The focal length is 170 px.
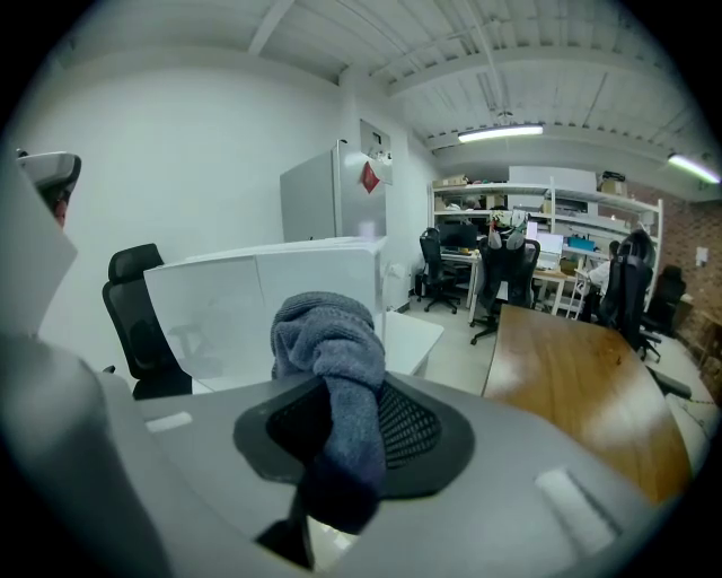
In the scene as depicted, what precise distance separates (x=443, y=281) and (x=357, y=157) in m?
1.792

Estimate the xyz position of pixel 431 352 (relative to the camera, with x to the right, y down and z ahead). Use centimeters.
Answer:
(65.6, 61.3, 143.9)

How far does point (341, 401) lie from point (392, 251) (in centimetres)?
184.9

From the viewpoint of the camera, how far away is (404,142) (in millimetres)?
1690

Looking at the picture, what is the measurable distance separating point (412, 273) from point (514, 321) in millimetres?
2138

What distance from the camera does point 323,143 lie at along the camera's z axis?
1237mm

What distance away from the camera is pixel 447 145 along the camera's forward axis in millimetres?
2312

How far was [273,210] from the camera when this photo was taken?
110.5 cm

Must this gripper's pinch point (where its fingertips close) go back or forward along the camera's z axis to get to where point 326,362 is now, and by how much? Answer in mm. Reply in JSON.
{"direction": "back", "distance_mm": 25}

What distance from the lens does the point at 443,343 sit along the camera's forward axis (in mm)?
1541

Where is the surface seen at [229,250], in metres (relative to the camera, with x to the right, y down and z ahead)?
(-0.859, -0.238, 0.946)

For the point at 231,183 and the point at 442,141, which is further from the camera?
the point at 442,141

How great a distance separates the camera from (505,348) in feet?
1.240

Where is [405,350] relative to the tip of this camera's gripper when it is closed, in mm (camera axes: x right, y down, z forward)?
(119, 107, 293)

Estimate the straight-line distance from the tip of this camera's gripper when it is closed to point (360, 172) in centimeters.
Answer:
101.5

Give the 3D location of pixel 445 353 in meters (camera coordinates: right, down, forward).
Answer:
(0.778, 0.622, 1.407)

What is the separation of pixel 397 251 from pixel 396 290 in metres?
0.471

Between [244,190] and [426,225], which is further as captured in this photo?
[426,225]

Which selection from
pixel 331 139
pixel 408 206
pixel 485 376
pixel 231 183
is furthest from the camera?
pixel 408 206

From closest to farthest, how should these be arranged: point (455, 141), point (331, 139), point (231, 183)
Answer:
point (231, 183), point (331, 139), point (455, 141)

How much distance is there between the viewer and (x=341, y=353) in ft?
0.273

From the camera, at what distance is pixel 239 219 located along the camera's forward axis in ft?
3.122

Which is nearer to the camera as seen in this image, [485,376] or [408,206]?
[485,376]

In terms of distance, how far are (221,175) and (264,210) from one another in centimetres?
38.0

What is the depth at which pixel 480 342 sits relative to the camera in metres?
1.467

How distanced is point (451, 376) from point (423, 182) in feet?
9.377

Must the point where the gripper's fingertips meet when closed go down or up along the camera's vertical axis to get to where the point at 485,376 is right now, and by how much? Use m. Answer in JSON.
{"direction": "down", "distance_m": 0.664}
